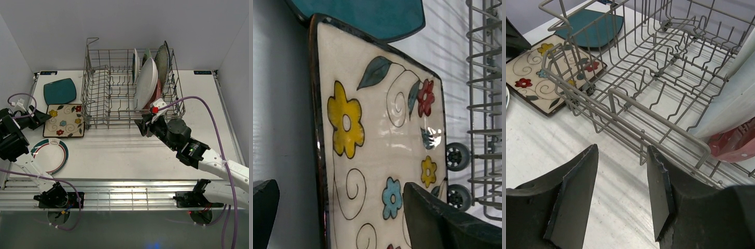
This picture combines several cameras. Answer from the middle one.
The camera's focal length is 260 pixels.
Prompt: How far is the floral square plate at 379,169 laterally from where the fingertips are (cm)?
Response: Right 3 cm.

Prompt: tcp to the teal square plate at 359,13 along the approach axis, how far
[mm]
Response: 118 mm.

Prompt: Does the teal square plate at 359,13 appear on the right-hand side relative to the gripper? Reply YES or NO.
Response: YES.

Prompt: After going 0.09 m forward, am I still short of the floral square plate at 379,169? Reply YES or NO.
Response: NO.

